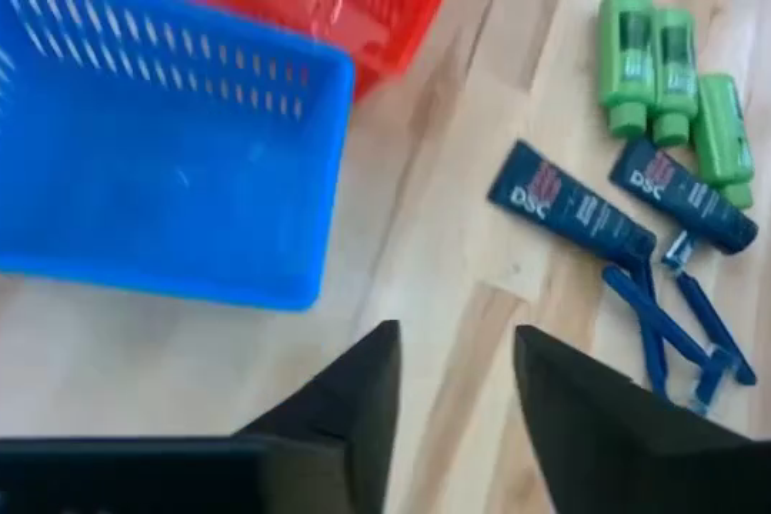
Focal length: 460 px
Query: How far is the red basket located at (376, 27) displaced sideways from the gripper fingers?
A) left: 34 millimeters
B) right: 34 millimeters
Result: A
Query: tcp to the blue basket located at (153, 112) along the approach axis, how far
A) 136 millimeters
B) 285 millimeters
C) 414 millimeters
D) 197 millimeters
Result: A
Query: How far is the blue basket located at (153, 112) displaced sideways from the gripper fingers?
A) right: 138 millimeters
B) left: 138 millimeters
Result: B
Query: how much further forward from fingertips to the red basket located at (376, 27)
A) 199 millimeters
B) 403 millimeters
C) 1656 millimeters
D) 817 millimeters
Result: A
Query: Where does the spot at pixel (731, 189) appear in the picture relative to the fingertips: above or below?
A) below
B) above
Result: B
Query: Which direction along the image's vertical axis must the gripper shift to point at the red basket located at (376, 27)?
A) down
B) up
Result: B
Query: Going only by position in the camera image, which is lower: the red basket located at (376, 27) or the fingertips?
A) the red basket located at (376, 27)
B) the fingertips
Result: B
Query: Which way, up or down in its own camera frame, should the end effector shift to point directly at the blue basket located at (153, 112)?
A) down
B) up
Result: B
